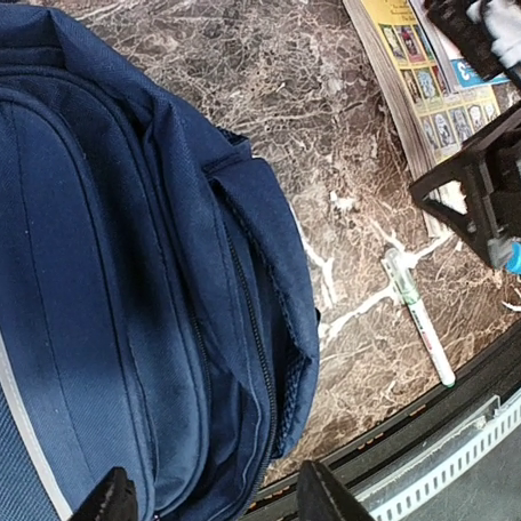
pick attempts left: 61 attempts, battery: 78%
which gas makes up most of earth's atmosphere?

nitrogen

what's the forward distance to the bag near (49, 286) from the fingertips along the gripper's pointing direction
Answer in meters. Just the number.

0.068

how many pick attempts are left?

61 attempts

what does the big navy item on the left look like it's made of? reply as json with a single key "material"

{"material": "woven fabric"}

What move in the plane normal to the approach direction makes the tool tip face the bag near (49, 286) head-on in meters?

0.065 to the left, then 0.024 up

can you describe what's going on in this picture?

a navy blue zippered bag takes up the left side of a brown marbled surface with pale veins. a slim white and green pen-like item lies to its right, with some colorful printed papers or books near the top right corner. black gripper parts poke in at the edges.

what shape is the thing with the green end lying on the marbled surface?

it's long, thin and straight, like a pen.

